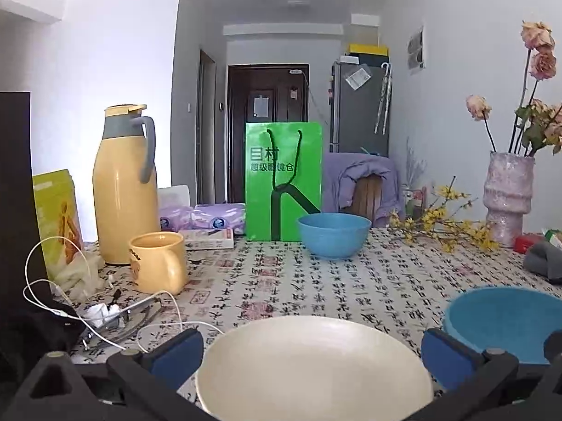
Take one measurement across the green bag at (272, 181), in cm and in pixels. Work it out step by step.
True size ≈ 16.8 cm
Edge pixels: (245, 181), (320, 181)
Apparent size = 320 - 245 = 75 px
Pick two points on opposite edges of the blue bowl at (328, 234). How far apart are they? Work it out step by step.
True size ≈ 12.4 cm
Edge pixels: (300, 235), (366, 235)
Apparent size = 366 - 300 = 66 px
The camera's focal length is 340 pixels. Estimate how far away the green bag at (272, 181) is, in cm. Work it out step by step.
Distance from the camera = focal length × true size / apparent size = 340 × 16.8 / 75 = 76.2 cm
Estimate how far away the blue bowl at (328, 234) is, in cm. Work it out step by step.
Distance from the camera = focal length × true size / apparent size = 340 × 12.4 / 66 = 63.9 cm
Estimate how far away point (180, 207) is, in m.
0.792
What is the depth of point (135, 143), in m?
0.559
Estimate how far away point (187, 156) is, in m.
3.187
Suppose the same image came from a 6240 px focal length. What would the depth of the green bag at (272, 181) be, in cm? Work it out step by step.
Distance from the camera = focal length × true size / apparent size = 6240 × 16.8 / 75 = 1397.8 cm
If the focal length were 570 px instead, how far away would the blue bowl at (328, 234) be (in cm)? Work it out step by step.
Distance from the camera = focal length × true size / apparent size = 570 × 12.4 / 66 = 107.1 cm
